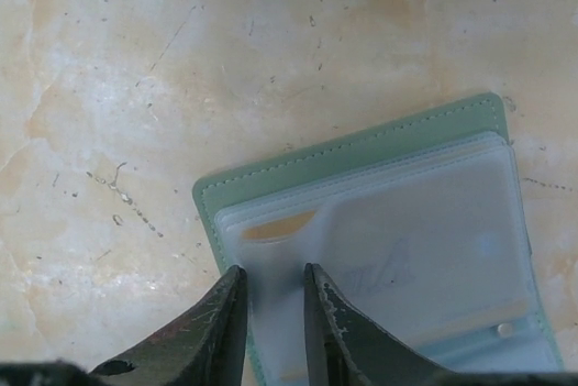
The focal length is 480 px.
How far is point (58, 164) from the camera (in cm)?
15.7
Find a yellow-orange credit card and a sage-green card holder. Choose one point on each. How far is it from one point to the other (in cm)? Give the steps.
Yellow-orange credit card: at (278, 231), depth ≈ 15.6 cm
Sage-green card holder: at (349, 145), depth ≈ 15.7 cm
Difference across the image ≈ 3.7 cm
Depth difference = 15.7 - 15.6 = 0.1 cm
Total distance = √(difference across the image² + depth difference²) = √(3.7² + 0.1²) = 3.7 cm
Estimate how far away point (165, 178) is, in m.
0.158
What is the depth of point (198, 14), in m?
0.153
